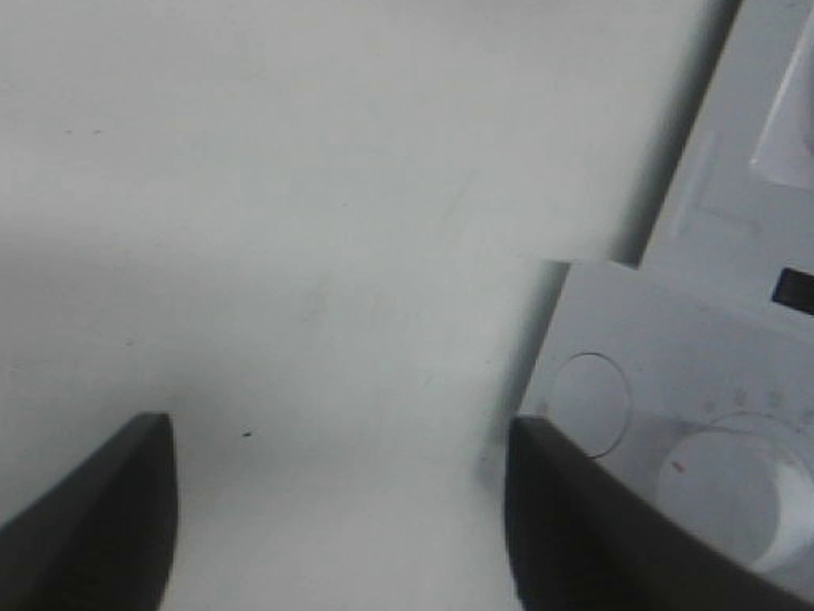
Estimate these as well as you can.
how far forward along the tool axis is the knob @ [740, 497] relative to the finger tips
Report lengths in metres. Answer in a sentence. Projected onto the approach axis, the distance from the fingertips to the knob @ [740, 497] comes to 0.076 metres.
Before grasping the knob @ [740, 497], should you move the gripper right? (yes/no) yes
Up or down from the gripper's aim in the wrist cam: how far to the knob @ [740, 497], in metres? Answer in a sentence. Aligning the fingers with the knob @ [740, 497], as seen in the wrist camera, takes a vertical move of 0.063 metres down.
